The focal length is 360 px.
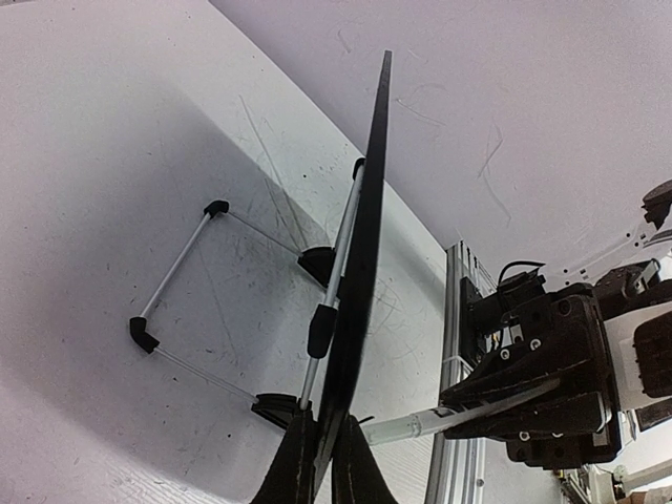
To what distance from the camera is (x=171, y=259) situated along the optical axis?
0.257 m

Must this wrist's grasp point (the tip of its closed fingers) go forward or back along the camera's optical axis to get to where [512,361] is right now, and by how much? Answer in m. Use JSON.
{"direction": "forward", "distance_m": 0.068}

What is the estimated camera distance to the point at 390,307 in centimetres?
44.1

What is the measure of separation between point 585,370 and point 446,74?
0.543 metres

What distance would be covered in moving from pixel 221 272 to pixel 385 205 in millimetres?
366

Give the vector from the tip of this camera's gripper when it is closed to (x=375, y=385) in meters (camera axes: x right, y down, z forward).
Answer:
(0.049, 0.093, 0.253)

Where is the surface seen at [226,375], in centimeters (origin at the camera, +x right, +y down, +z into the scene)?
(-7.3, 9.4, 24.1)

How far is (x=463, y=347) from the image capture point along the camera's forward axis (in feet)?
1.617

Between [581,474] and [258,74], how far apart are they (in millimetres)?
1207

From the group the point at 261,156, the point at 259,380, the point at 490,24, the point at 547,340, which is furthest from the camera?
the point at 490,24

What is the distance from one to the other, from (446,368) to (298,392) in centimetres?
26.9

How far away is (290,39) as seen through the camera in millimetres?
576

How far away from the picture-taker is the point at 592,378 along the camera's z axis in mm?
133

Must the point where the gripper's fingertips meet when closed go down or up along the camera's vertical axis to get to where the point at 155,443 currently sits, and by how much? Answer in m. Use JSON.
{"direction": "down", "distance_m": 0.070}

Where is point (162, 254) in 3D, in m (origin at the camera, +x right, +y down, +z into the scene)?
(-0.126, 0.007, 0.253)

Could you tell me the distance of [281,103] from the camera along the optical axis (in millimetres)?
512

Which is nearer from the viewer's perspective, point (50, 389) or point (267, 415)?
point (50, 389)

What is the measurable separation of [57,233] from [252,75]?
1.307 feet

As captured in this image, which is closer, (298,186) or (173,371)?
(173,371)

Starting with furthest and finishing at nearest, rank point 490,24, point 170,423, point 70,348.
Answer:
point 490,24 > point 170,423 > point 70,348

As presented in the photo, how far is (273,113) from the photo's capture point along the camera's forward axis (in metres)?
0.479

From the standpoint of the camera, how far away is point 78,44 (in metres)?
0.275

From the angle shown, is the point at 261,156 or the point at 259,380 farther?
the point at 261,156

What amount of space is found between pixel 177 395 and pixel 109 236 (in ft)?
0.399

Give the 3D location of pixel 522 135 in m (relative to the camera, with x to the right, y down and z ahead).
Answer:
(0.349, -0.195, 0.554)

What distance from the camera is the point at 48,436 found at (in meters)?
0.136

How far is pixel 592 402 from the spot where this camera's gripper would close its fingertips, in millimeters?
129
